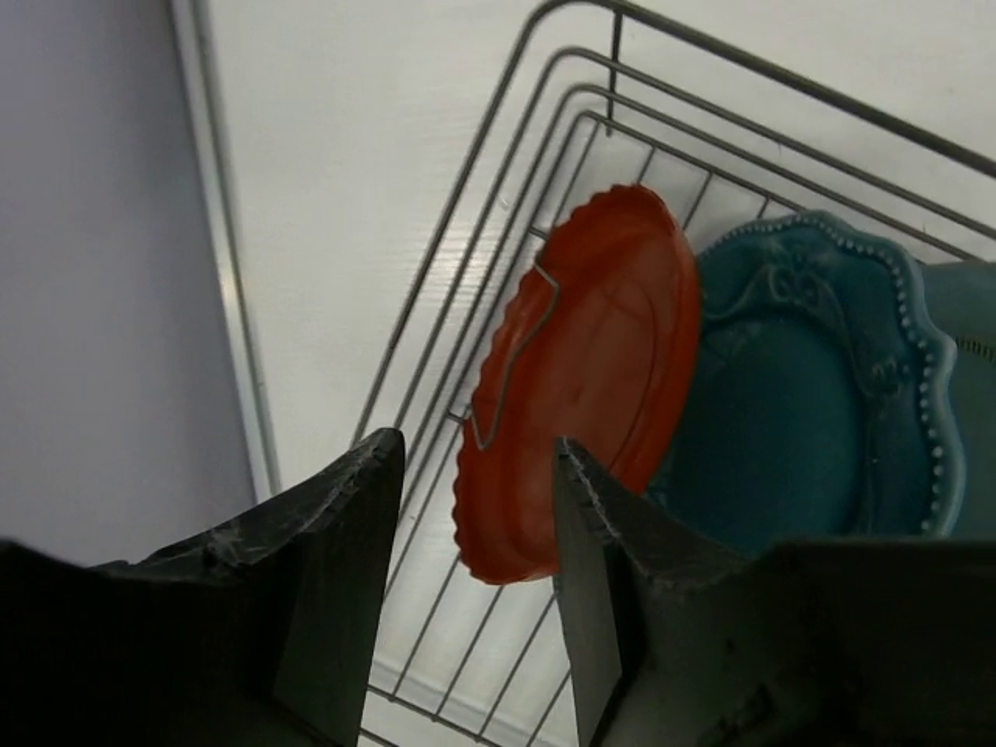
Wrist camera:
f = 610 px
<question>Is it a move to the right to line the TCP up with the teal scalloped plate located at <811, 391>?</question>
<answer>yep</answer>
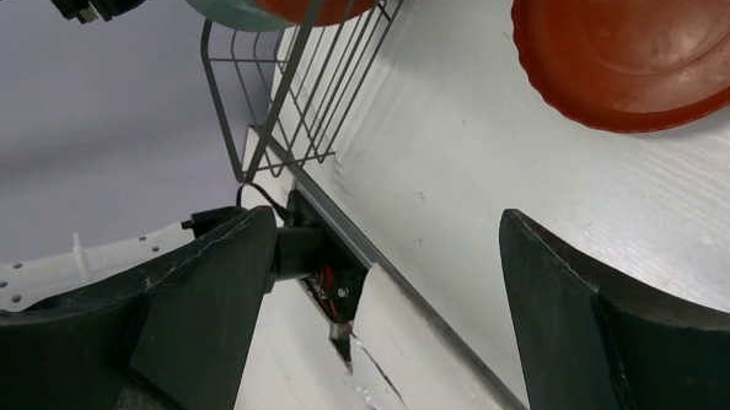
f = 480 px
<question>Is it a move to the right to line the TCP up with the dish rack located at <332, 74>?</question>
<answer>nope</answer>
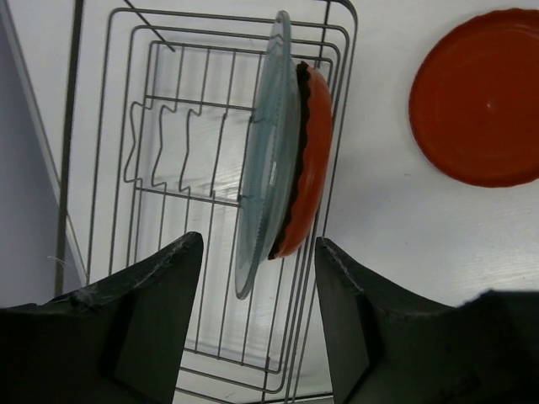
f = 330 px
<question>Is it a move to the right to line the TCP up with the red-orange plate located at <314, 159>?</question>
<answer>yep</answer>
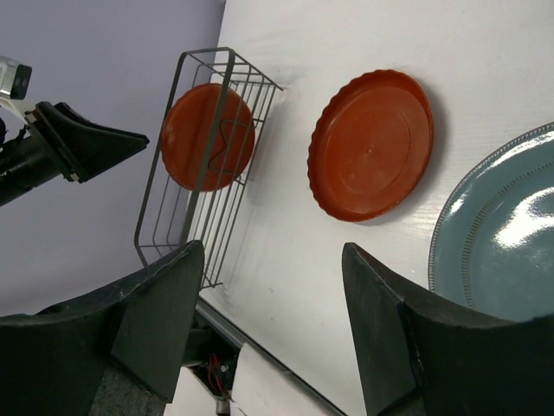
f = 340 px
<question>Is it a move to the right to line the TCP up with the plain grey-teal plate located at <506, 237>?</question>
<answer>yep</answer>
